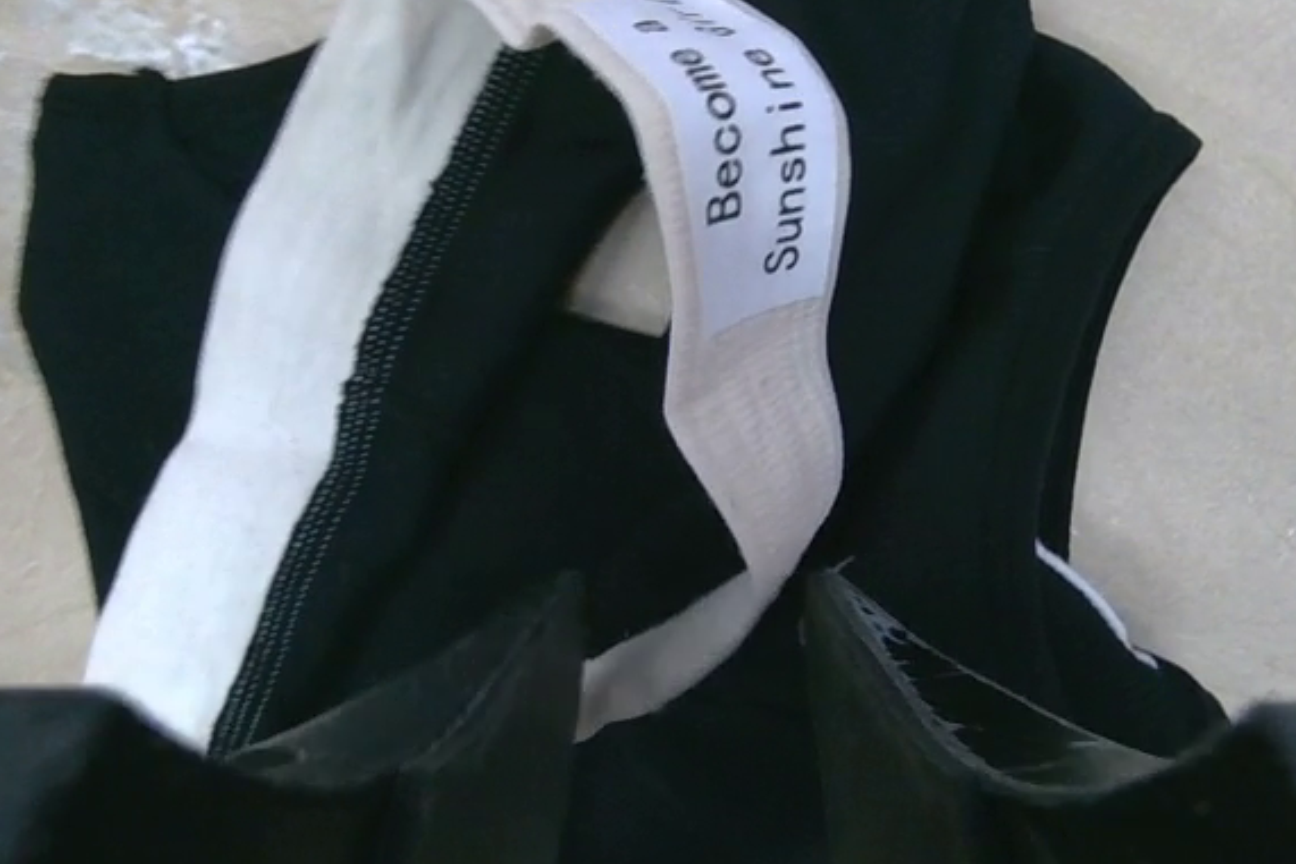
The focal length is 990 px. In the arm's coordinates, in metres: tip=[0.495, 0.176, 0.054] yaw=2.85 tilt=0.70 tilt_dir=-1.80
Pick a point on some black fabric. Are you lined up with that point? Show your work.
Black fabric: at (527, 484)
Spot straight below the gripper: (695, 553)
Offset right in the picture ≈ -0.030 m
Offset up in the picture ≈ 0.011 m
Picture right, in the arm's axes = (cos(yaw), sin(yaw)) = (cos(2.85), sin(2.85)) = (-0.958, 0.287)
Picture up, in the arm's axes = (-sin(yaw), cos(yaw)) = (-0.287, -0.958)
Move = offset right × picture right + offset up × picture up = -0.030 × (-0.958, 0.287) + 0.011 × (-0.287, -0.958) = (0.026, -0.019) m
Goal = tip + move = (0.495, 0.176) + (0.026, -0.019) = (0.521, 0.157) m
Length of the move = √(0.026² + (-0.019)²) = 0.032 m
Lined up (within 0.02 m)? 0.032 ≥ 0.02, so no
